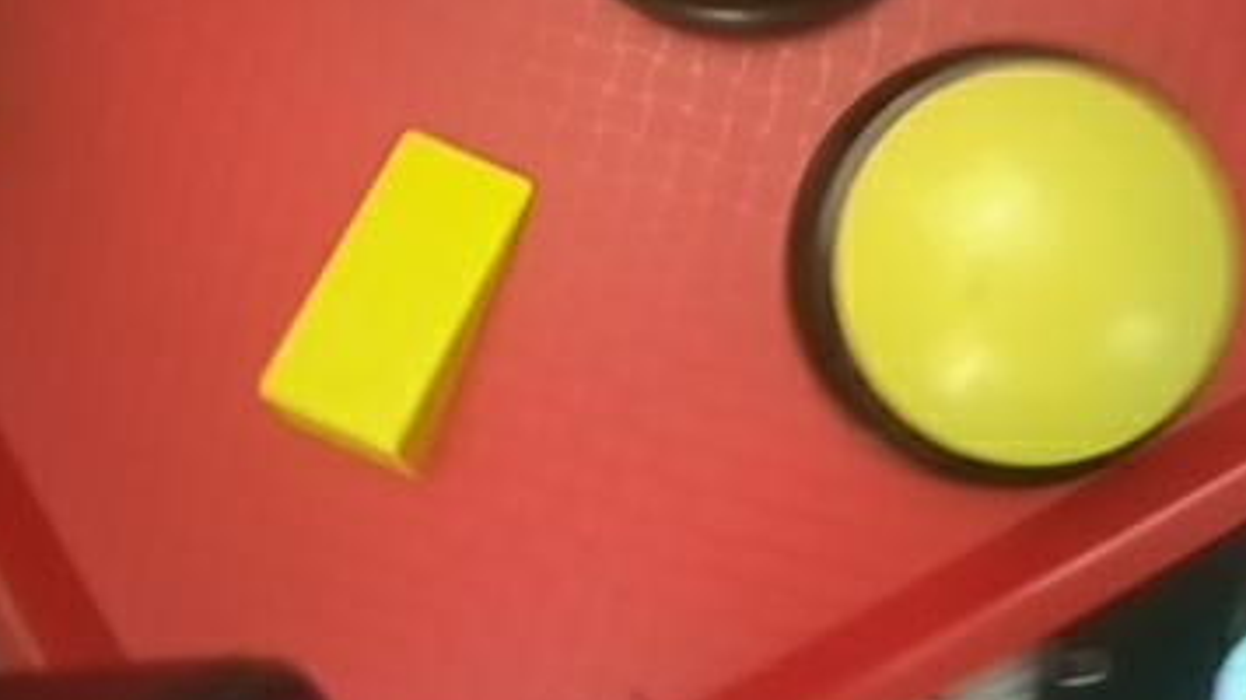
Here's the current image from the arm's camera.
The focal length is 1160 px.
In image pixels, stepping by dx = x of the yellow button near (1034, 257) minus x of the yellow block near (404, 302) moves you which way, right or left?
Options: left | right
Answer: right
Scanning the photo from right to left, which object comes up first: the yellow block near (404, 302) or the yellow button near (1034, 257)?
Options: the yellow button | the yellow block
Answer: the yellow button
